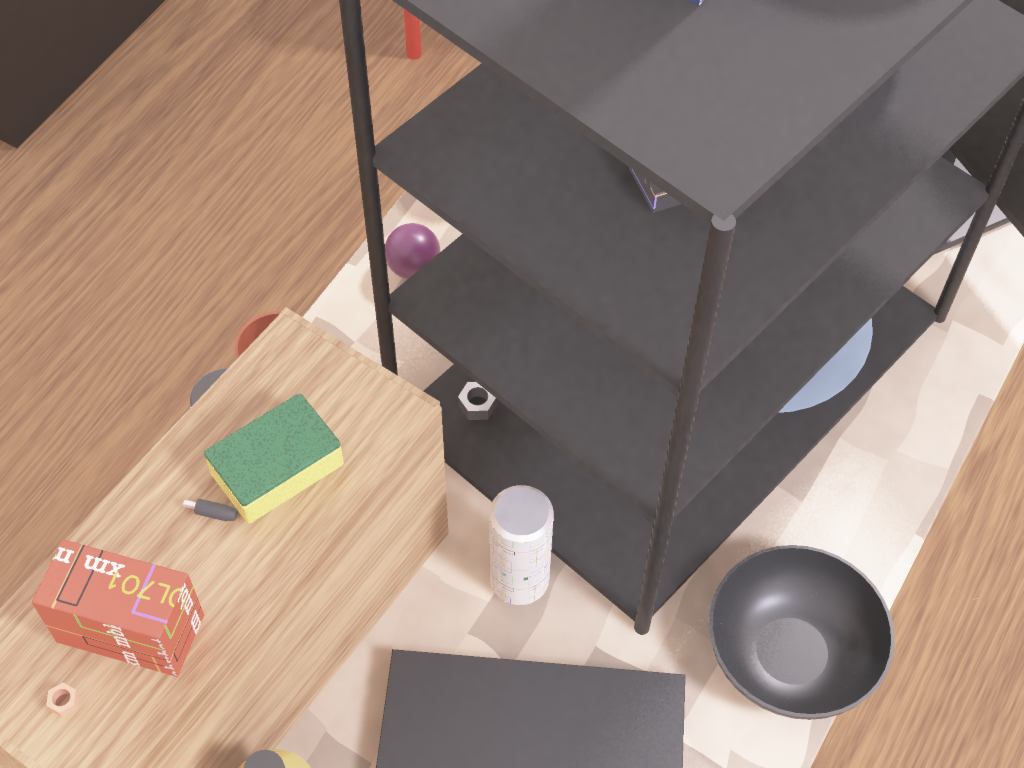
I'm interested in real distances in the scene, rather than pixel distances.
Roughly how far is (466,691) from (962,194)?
617 millimetres

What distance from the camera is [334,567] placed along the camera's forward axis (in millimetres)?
1205

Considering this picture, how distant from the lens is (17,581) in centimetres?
223.0

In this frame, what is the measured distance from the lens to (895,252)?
1340 millimetres

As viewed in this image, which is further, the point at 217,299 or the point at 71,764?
the point at 217,299

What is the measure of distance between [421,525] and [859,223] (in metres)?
0.462

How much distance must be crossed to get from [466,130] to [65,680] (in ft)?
1.623

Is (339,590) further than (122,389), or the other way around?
(122,389)

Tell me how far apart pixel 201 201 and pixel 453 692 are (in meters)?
1.487

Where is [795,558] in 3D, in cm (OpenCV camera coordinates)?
(25.0, 15.4, 136.1)

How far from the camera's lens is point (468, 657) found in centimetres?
132.8

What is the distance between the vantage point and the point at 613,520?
4.635 feet

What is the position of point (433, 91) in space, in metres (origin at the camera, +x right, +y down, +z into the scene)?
(-0.139, -0.518, 2.737)

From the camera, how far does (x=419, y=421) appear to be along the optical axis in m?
1.218

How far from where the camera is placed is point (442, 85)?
2.744m

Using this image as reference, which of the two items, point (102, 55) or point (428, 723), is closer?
point (428, 723)

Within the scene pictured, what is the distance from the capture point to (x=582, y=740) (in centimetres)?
129.0
